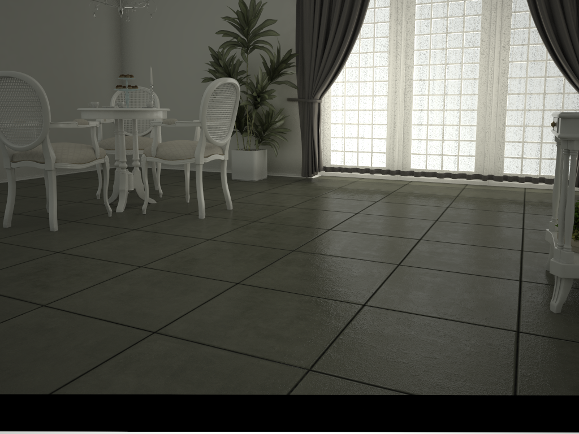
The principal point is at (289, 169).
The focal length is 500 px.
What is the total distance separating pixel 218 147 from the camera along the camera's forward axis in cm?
399

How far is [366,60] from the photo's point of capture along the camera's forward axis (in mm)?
5580

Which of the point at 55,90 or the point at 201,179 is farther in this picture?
the point at 55,90

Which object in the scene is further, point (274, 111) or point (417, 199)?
point (274, 111)

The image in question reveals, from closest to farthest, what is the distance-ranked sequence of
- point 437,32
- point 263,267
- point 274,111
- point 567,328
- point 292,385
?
point 292,385 → point 567,328 → point 263,267 → point 437,32 → point 274,111

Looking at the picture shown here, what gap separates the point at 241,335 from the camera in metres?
1.80

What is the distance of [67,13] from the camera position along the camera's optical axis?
20.8 ft

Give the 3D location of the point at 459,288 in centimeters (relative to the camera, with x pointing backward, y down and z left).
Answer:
(-229, 54, -78)

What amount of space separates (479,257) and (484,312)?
2.65 ft

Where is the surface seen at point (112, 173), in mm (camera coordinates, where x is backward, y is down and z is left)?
(-6548, 44, 2325)

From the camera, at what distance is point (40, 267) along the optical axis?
102 inches

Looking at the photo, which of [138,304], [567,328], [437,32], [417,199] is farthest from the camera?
[437,32]

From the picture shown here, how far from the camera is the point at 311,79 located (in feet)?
18.7

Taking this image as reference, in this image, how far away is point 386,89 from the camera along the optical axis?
5.53 meters

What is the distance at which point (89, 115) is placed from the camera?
3.89 m

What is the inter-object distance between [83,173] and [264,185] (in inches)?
102

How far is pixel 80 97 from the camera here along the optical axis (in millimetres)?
6604

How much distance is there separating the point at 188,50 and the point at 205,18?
19.2 inches

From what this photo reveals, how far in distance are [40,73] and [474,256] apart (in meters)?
5.45

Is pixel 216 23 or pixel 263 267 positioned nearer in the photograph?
pixel 263 267

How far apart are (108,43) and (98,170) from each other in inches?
123

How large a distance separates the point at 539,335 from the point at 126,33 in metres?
6.73

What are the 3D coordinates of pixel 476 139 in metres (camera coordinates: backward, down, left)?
(-5.23, -0.32, -1.96)
